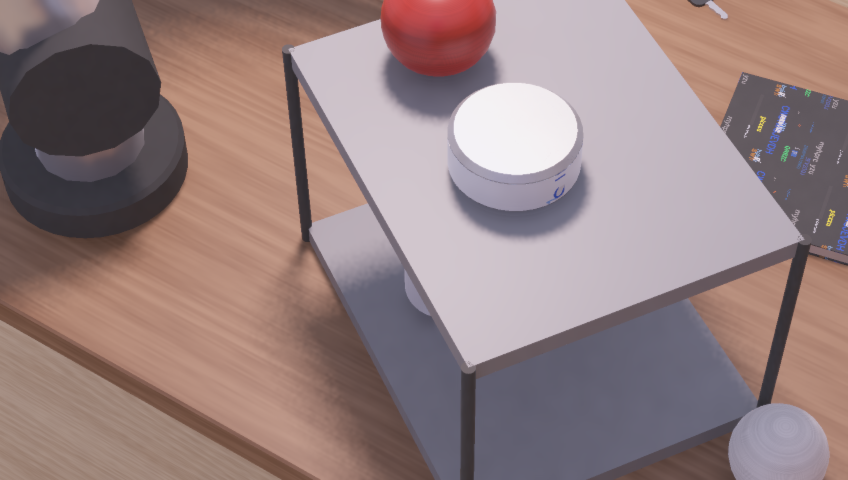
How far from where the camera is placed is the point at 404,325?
1.288 metres

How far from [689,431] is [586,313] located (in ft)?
0.688

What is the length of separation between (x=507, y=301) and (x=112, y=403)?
1.310m

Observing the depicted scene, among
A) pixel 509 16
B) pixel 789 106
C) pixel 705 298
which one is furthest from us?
pixel 789 106

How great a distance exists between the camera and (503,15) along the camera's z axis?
1218 mm

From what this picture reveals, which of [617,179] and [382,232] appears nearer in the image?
[617,179]

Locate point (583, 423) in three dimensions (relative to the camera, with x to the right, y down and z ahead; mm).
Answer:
(111, 127, 1233)

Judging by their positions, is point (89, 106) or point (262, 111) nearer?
point (89, 106)

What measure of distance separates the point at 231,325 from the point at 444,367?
0.165m

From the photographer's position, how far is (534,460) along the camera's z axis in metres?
1.215

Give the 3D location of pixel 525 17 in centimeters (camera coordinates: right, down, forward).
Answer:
(7.0, -15.2, 121.7)

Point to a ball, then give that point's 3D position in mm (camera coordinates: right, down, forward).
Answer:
(778,445), at (232, 135, 1164)

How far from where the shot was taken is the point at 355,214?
1.354 metres

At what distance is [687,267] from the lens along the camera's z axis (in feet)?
3.543

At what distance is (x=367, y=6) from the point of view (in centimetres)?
151.7

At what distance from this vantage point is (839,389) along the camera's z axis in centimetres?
126.7

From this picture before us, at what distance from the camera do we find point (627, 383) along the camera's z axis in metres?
1.254

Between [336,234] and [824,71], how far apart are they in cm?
43.5
